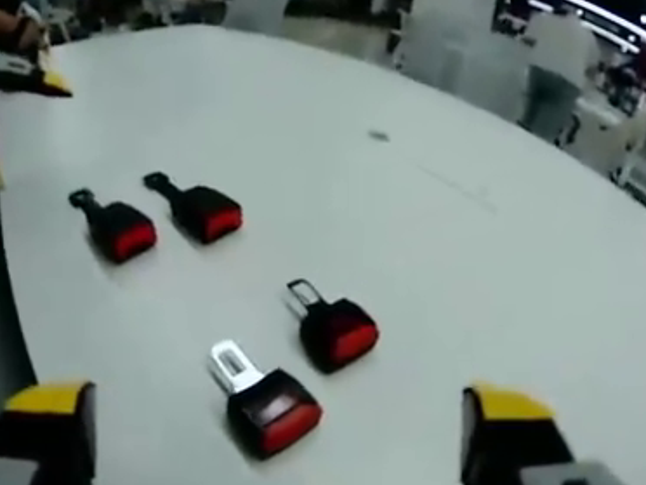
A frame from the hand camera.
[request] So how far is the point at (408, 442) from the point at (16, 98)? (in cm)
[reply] 102.6 cm
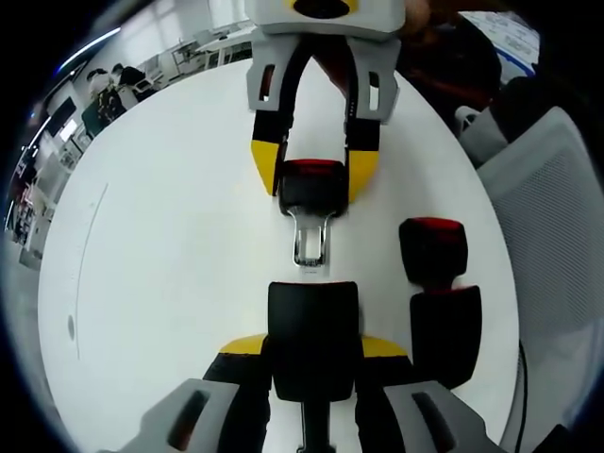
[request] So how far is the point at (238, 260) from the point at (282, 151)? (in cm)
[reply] 8.6 cm
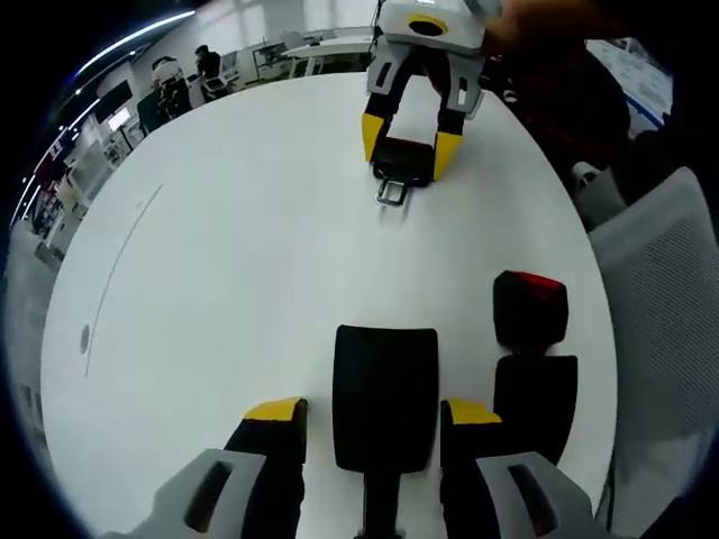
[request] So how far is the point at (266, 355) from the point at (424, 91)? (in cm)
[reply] 44.9 cm
